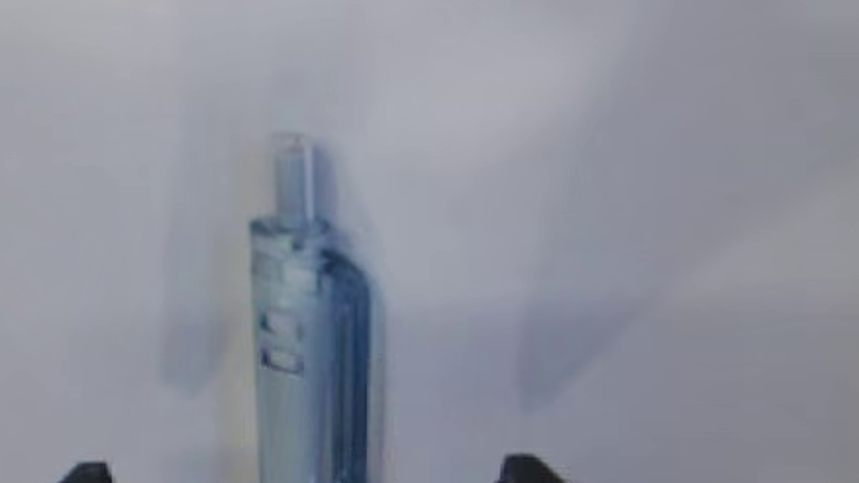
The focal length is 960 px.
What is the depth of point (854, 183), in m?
0.126
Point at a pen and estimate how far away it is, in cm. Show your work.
Position in the image: (310, 293)
Edge pixels: (259, 465), (365, 462)
Size in the image = √((365 - 259)² + (465 - 462)²) = 106 px
Real size ≈ 1.5 cm
Distance from the camera = focal length × real size / size in the image = 960 × 1.5 / 106 = 13.6 cm
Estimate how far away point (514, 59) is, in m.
0.124
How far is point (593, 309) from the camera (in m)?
0.132
